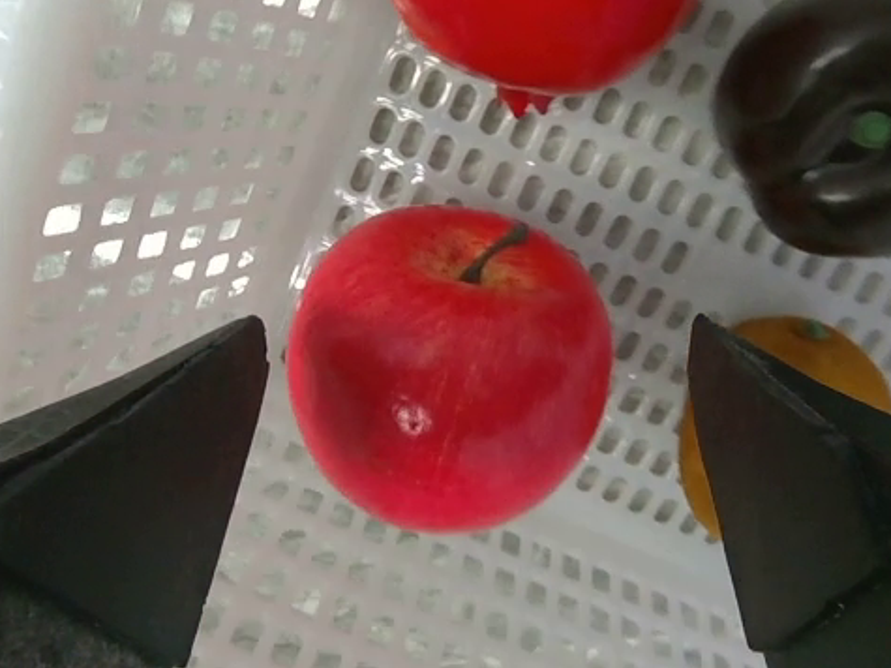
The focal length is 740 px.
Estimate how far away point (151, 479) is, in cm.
10.2
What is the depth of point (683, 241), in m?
0.218
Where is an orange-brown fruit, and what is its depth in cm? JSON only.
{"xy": [833, 361], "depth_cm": 18.8}
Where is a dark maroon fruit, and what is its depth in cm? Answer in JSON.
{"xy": [863, 111], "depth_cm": 15.0}
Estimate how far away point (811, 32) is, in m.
0.153
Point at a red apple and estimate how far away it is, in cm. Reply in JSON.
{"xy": [451, 366], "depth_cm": 14.7}
